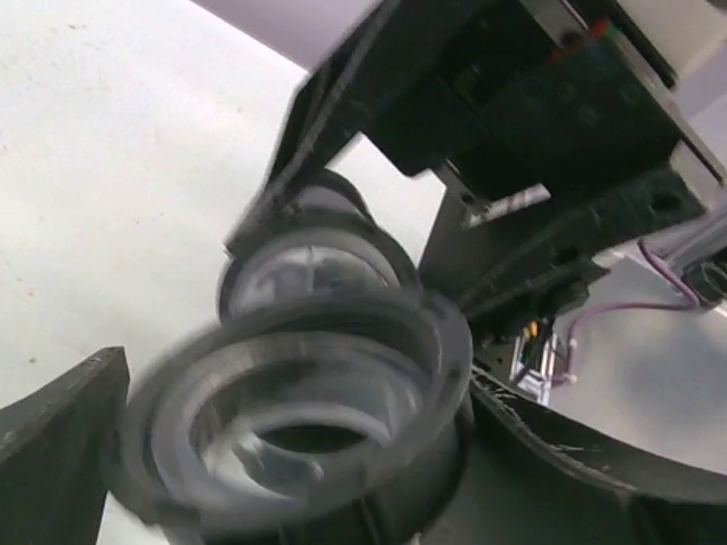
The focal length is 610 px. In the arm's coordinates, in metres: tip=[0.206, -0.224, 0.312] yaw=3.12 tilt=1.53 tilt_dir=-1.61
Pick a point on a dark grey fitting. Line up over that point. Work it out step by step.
Dark grey fitting: at (290, 446)
Going straight down, the gripper lands at: (271, 346)
Offset right in the image ≈ 0.006 m
Offset up in the image ≈ -0.023 m
Image right, in the arm's axes = (cos(yaw), sin(yaw)) = (cos(3.12), sin(3.12)) = (-1.000, 0.022)
Image up, in the arm's axes = (-sin(yaw), cos(yaw)) = (-0.022, -1.000)
Move = offset right × image right + offset up × image up = 0.006 × (-1.000, 0.022) + (-0.023) × (-0.022, -1.000) = (-0.005, 0.023) m
Goal = tip + move = (0.206, -0.224) + (-0.005, 0.023) = (0.201, -0.201) m
Distance to move = √((-0.005)² + 0.023²) = 0.024 m
Lined up already (within 0.02 m)? 0.024 ≥ 0.02, so no
